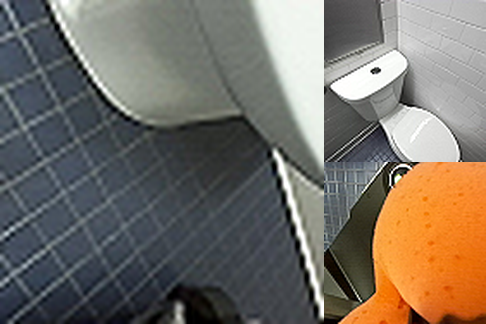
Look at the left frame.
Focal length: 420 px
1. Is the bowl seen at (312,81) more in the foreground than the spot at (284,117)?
yes
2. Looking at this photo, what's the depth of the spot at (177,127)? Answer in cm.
It's roughly 70cm from the lens.
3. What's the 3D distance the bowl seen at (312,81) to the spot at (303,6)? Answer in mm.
Straight line: 45mm.
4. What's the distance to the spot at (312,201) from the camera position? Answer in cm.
86cm from the camera.
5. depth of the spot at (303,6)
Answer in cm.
Somewhere near 22cm.
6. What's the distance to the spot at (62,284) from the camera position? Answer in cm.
Its depth is about 60cm.
